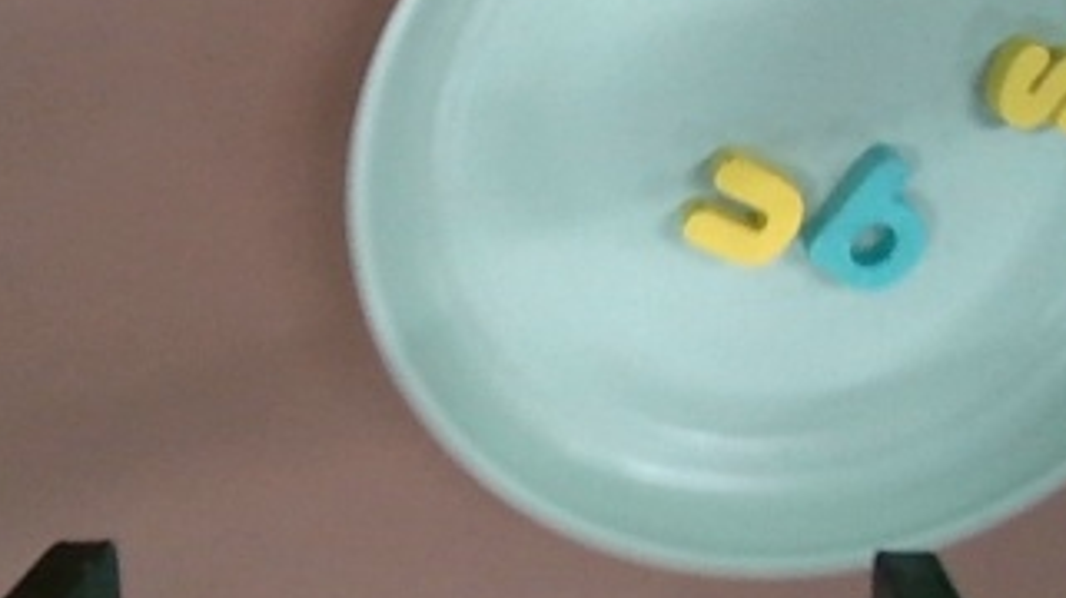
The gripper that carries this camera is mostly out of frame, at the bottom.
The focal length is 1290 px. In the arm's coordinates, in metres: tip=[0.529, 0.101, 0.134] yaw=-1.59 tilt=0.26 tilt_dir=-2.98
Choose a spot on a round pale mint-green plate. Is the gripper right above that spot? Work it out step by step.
Round pale mint-green plate: pixel (519, 141)
Going straight down, the gripper lands at: (508, 158)
Error right in the image: about 0.003 m
Error up in the image: about 0.004 m
Image right, in the arm's axes = (cos(yaw), sin(yaw)) = (cos(-1.59), sin(-1.59)) = (-0.019, -1.000)
Image up, in the arm's axes = (-sin(yaw), cos(yaw)) = (1.000, -0.019)
Move = error right * image right + error up * image up = 0.003 * (-0.019, -1.000) + 0.004 * (1.000, -0.019) = (0.004, -0.003) m
Target = tip + move = (0.529, 0.101) + (0.004, -0.003) = (0.533, 0.098) m
Length of the move = sqrt(0.004^2 + (-0.003)^2) = 0.005 m
Lined up (within 0.02 m)? 0.005 < 0.02, so yes
